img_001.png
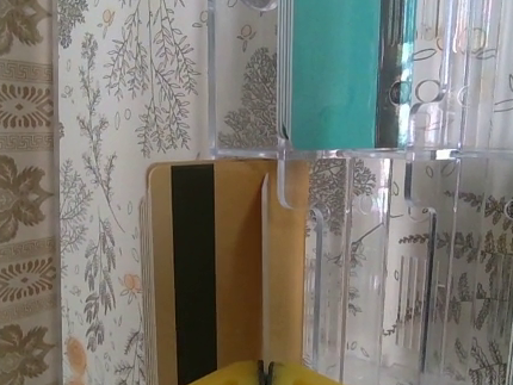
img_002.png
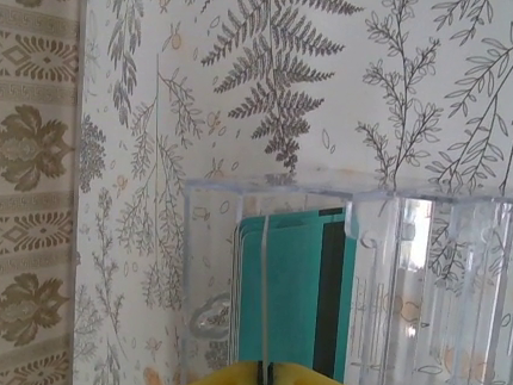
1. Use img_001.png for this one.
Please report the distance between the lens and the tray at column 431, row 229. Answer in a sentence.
It's about 18.9cm away.
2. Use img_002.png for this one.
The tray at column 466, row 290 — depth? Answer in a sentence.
The depth is 19.1cm.
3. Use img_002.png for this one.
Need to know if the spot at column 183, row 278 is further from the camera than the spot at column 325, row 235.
Yes.
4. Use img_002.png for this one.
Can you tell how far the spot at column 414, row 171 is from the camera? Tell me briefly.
Looks like 20.2cm.
